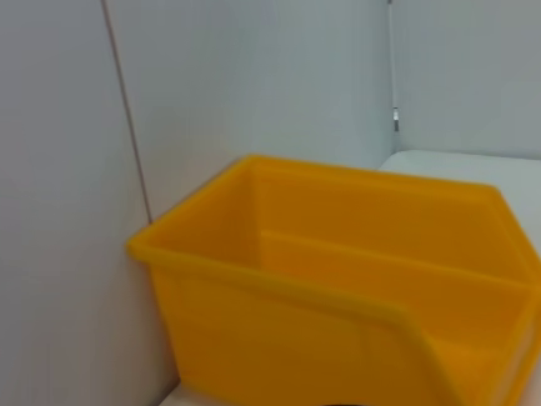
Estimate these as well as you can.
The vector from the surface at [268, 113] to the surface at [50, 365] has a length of 0.262 m.
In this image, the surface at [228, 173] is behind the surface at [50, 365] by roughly 0.114 m.
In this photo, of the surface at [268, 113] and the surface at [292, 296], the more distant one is the surface at [268, 113].
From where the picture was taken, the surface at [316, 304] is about 0.405 m away.
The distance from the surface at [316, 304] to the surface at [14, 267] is 0.159 m.
